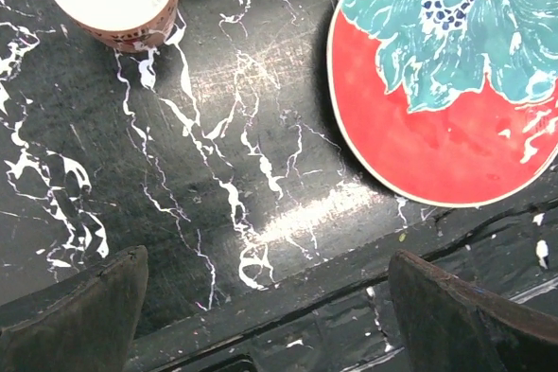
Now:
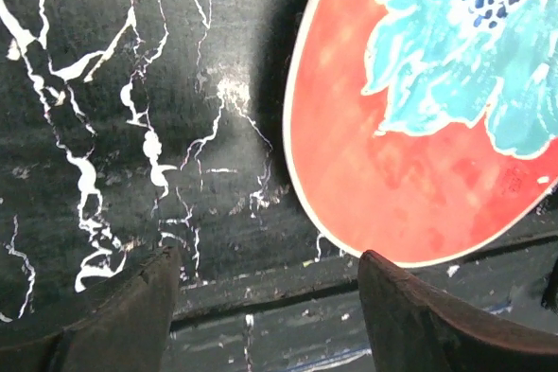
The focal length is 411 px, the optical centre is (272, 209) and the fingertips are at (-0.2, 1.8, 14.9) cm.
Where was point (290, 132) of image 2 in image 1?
[346, 130]
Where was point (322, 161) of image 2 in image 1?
[375, 143]
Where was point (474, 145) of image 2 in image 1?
[490, 103]
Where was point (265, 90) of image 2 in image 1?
[323, 113]
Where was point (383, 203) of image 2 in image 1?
[435, 162]
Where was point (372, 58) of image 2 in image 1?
[382, 70]
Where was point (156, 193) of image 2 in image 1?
[275, 196]
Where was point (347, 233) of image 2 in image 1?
[417, 190]
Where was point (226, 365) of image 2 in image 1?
[365, 339]
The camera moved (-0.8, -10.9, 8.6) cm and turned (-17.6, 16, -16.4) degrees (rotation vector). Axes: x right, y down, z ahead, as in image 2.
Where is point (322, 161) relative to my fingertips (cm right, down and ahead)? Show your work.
In image 1: (375, 143)
Lens distortion: small
With the camera's turn undone = (375, 143) rotated by (17.6, -16, 16.4) degrees = (297, 27)
Parallax in y = 27 - 161 = -134 px
Pixels from centre = 27 - 209 = -182 px
Depth = (focal length * move down - pixels from centre * move ahead) / parallax = (411 * (-10.9) - (-182) * 8.6) / (-134) = (-4479.9 - (-1565.2)) / (-134) = -2914.7 / (-134) = 21.8 cm
Right of the camera = (x - centre x) * depth / focal length = (322 - 272) * 21.8 / 411 = 2.7 cm
Down from the camera = (y - centre y) * depth / focal length = (161 - 209) * 21.8 / 411 = -2.5 cm
Offset = (right, down, depth) - fingertips = (2.7, -2.5, 21.8) - (-0.2, 1.8, 14.9) = (2.9, -4.3, 6.9) cm
Between the fingers? no
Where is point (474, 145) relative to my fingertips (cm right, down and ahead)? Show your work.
In image 1: (490, 103)
Lens distortion: small
With the camera's turn undone = (490, 103) rotated by (17.6, -16, 16.4) degrees = (412, 28)
Parallax in y = 28 - 145 = -117 px
Pixels from centre = 28 - 209 = -181 px
Depth = (focal length * move down - pixels from centre * move ahead) / parallax = (411 * (-10.9) - (-181) * 8.6) / (-117) = (-4479.9 - (-1556.6)) / (-117) = -2923.3 / (-117) = 25.0 cm
Right of the camera = (x - centre x) * depth / focal length = (474 - 272) * 25.0 / 411 = 12.3 cm
Down from the camera = (y - centre y) * depth / focal length = (145 - 209) * 25.0 / 411 = -3.9 cm
Offset = (right, down, depth) - fingertips = (12.3, -3.9, 25.0) - (-0.2, 1.8, 14.9) = (12.5, -5.7, 10.1) cm
Between the fingers? no
